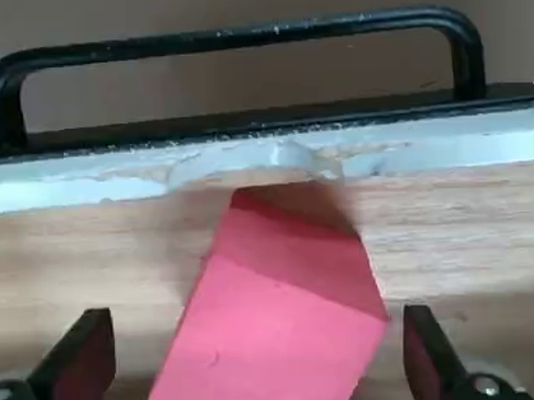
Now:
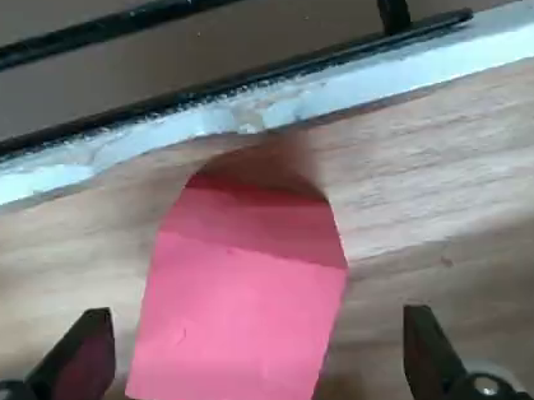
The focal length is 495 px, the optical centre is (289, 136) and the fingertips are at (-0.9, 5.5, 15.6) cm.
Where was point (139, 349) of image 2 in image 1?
[168, 365]
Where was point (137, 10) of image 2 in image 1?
[223, 32]
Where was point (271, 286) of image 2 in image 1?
[312, 327]
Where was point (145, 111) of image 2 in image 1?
[215, 132]
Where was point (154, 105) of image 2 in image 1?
[224, 128]
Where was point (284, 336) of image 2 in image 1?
[315, 377]
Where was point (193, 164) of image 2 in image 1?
[243, 186]
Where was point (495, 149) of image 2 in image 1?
[529, 216]
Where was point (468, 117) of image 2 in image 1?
[511, 182]
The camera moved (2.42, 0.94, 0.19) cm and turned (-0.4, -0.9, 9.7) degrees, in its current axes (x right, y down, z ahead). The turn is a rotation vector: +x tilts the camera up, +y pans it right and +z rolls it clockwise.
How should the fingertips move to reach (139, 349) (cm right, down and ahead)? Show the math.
Same point in image 1: (168, 365)
Lens distortion: small
Without the rotation = (168, 365) rotated by (0.4, 0.9, -9.7) degrees = (216, 376)
Parallax in x = 216 − 139 = 77 px
Pixels from centre = 216 − 289 = -73 px
Depth = (focal length × move right − pixels from centre × move ahead) ÷ parallax = (495 × 2.42 − (-73) × 0.19) ÷ 77 = (1197.9 − (-13.87)) ÷ 77 = 1211.77 ÷ 77 = 15.7 cm
Right of the camera = (x − centre x) × depth ÷ focal length = (139 − 289) × 15.7 ÷ 495 = -4.8 cm
Down from the camera = (y − centre y) × depth ÷ focal length = (349 − 136) × 15.7 ÷ 495 = 6.8 cm
From the fingertips = (right, down, depth) − fingertips = (-4.8, 6.8, 15.7) − (-0.9, 5.5, 15.6) = (-3.9, 1.3, 0.1) cm
If I closed now, would that point be between the fingertips? maybe
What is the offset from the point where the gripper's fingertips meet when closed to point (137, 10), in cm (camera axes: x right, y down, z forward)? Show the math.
Same point in image 1: (223, 32)
Lens distortion: small
Without the rotation = (223, 32) rotated by (0.4, 0.9, -9.7) degrees = (214, 41)
Parallax in x = 214 − 137 = 77 px
Pixels from centre = 214 − 289 = -75 px
Depth = (focal length × move right − pixels from centre × move ahead) ÷ parallax = (495 × 2.42 − (-75) × 0.19) ÷ 77 = (1197.9 − (-14.25)) ÷ 77 = 1212.15 ÷ 77 = 15.7 cm
Right of the camera = (x − centre x) × depth ÷ focal length = (137 − 289) × 15.7 ÷ 495 = -4.8 cm
Down from the camera = (y − centre y) × depth ÷ focal length = (10 − 136) × 15.7 ÷ 495 = -4.0 cm
From the fingertips = (right, down, depth) − fingertips = (-4.8, -4.0, 15.7) − (-0.9, 5.5, 15.6) = (-3.9, -9.5, 0.1) cm
If I closed now, would that point be between the fingertips? no
